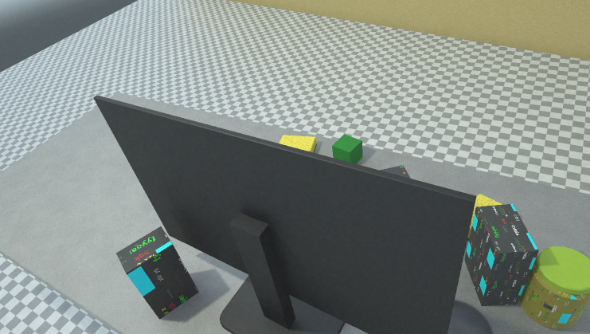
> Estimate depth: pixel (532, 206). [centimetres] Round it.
87
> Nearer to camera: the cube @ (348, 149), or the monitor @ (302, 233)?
monitor
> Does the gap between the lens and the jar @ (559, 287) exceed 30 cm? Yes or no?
Yes
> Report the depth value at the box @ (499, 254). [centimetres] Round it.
62
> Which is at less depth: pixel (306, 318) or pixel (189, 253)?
pixel (306, 318)
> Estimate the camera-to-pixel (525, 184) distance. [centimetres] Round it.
92
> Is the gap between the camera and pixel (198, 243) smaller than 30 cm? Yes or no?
No
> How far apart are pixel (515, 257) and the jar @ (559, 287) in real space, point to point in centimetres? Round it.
7
